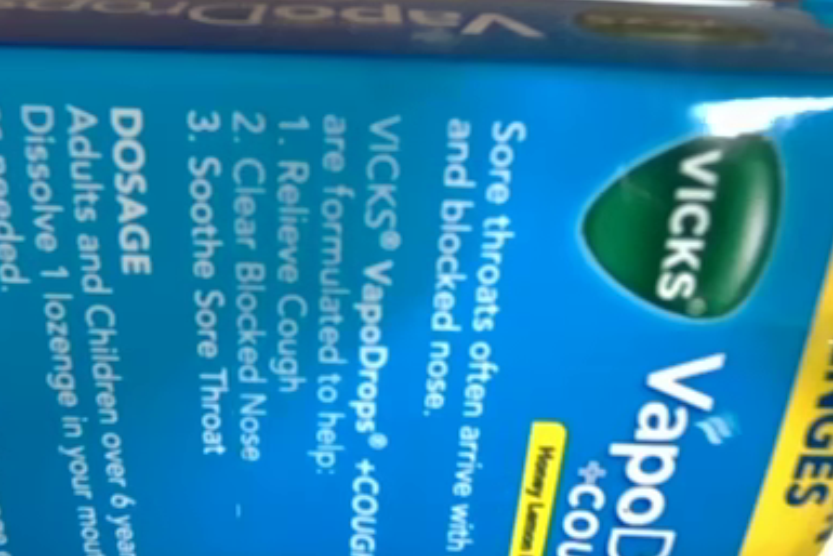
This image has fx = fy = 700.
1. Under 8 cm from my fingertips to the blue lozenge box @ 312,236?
yes
